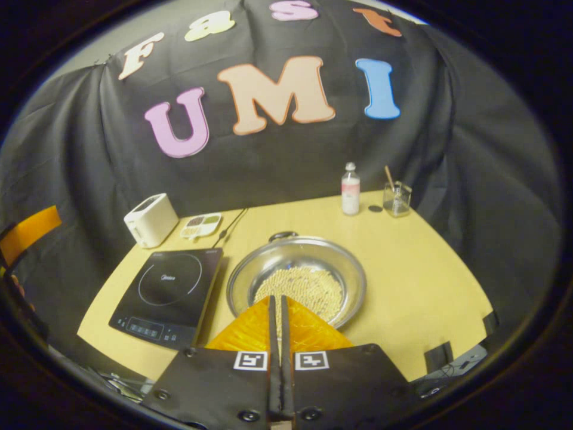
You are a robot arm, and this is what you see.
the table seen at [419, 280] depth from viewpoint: 32 cm
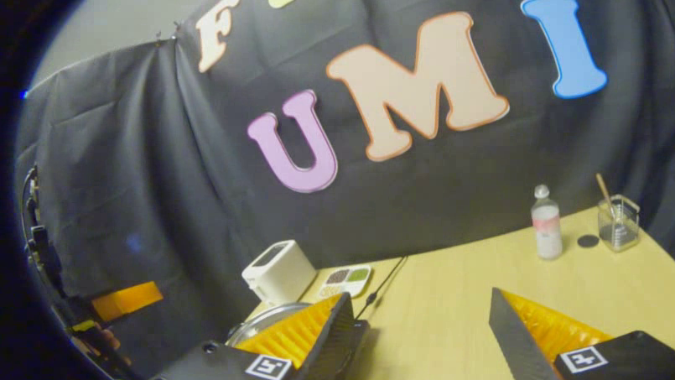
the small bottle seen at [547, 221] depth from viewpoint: 40 cm
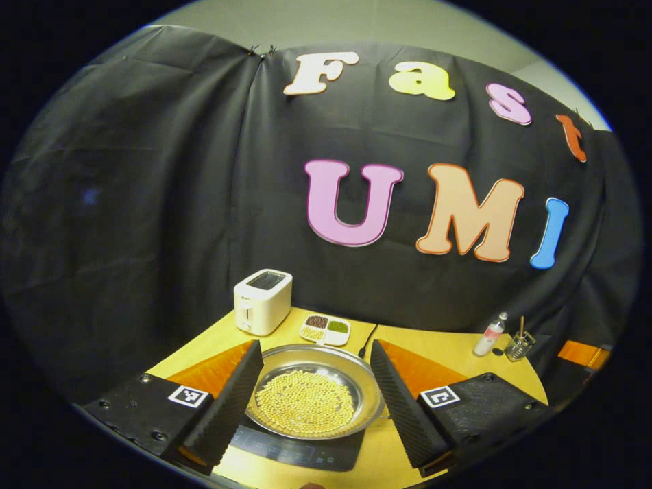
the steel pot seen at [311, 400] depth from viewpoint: 32 cm
